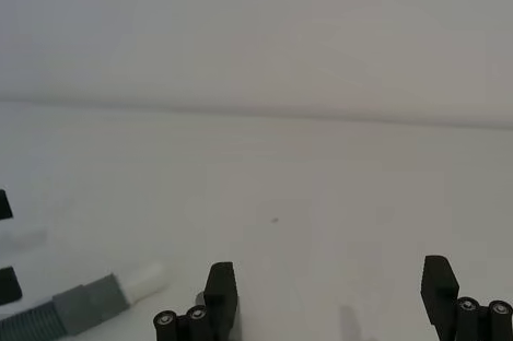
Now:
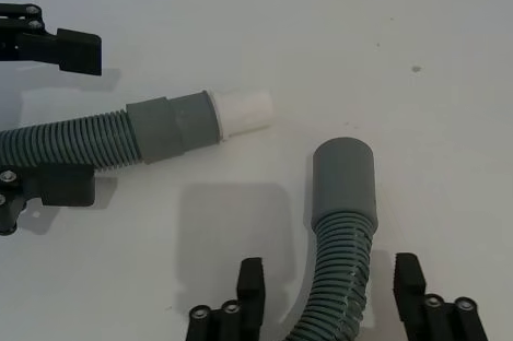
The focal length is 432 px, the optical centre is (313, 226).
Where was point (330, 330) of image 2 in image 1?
out of view
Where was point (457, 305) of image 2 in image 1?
on the gripper
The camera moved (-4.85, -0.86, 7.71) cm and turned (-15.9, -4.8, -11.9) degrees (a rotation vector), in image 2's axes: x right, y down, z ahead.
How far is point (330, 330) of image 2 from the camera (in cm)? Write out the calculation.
In image 1: out of view, so can't triangulate
Estimated depth: about 14.6 cm
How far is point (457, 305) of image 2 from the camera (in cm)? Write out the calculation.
In image 1: it moves with the camera, so can't triangulate
Estimated depth: about 14.6 cm
